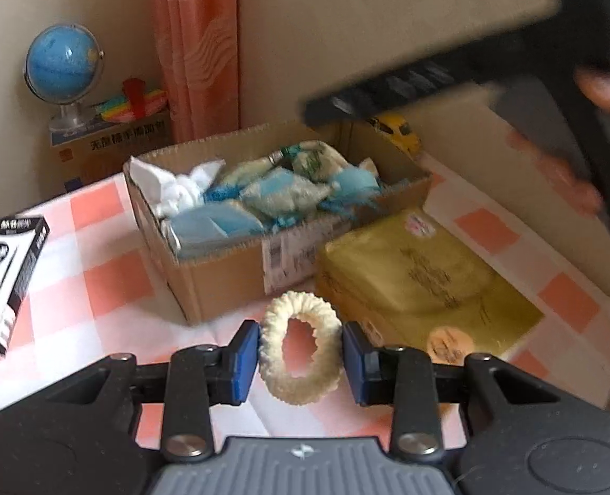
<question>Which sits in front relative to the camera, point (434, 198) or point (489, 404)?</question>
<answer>point (489, 404)</answer>
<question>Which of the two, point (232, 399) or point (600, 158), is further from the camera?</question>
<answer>point (600, 158)</answer>
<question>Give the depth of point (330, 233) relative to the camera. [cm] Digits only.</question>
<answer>28.3</answer>
